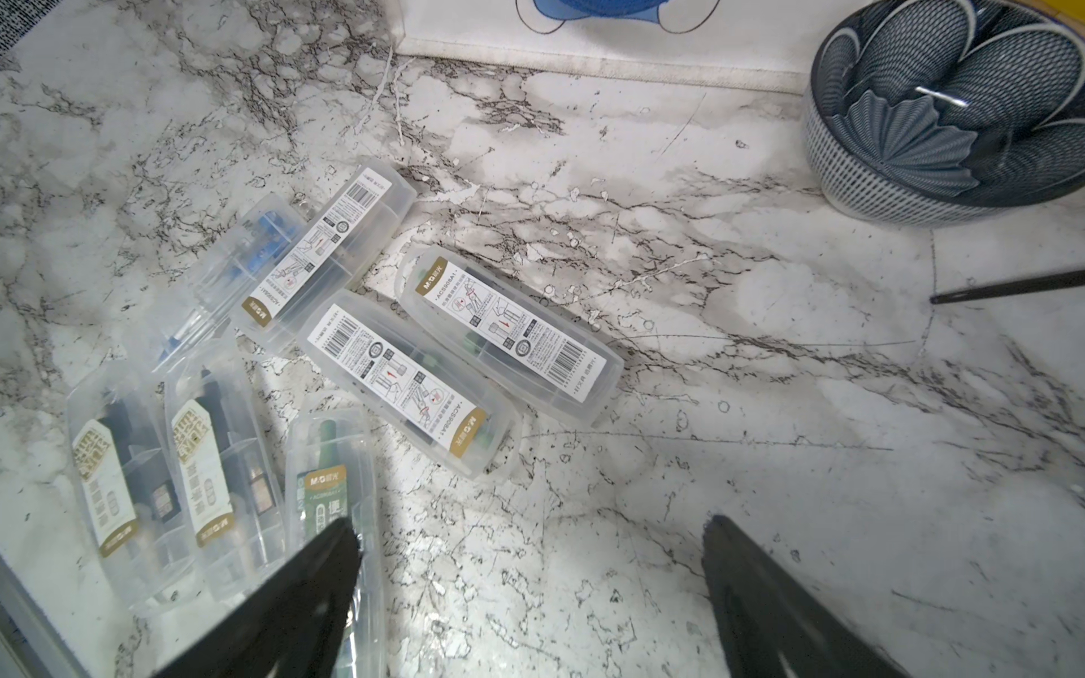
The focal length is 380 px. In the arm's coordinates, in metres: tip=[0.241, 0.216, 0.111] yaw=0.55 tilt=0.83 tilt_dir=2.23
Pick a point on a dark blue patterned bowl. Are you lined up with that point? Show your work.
Dark blue patterned bowl: pixel (940, 99)
Spot straight below the gripper: (555, 515)
Offset right in the picture ~ 0.209 m
Offset up in the picture ~ 0.193 m
Picture right, in the arm's axes = (cos(yaw), sin(yaw)) = (cos(0.55), sin(0.55)) = (0.853, 0.523)
Picture up, in the arm's axes = (-sin(yaw), cos(yaw)) = (-0.523, 0.853)
Move = offset right * picture right + offset up * picture up = 0.209 * (0.853, 0.523) + 0.193 * (-0.523, 0.853) = (0.077, 0.274) m
New position = tip + move = (0.241, 0.216) + (0.077, 0.274) = (0.318, 0.490) m
Distance to move = sqrt(0.077**2 + 0.274**2) = 0.285 m
Lined up (within 0.02 m)? 0.285 >= 0.02, so no
